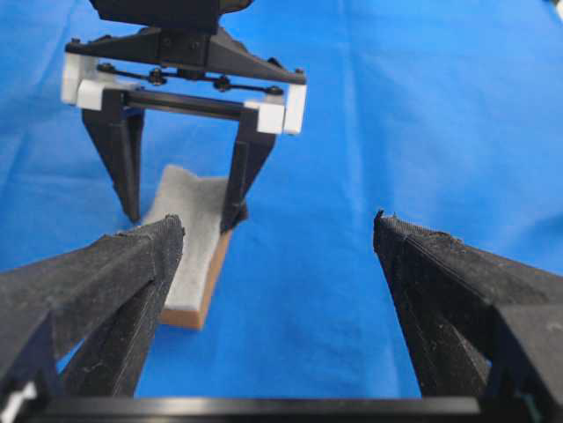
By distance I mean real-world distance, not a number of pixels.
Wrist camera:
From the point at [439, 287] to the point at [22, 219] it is 34.6 cm.
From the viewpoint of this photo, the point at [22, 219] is 39.0 cm away.
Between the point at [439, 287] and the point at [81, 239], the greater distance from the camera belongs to the point at [81, 239].
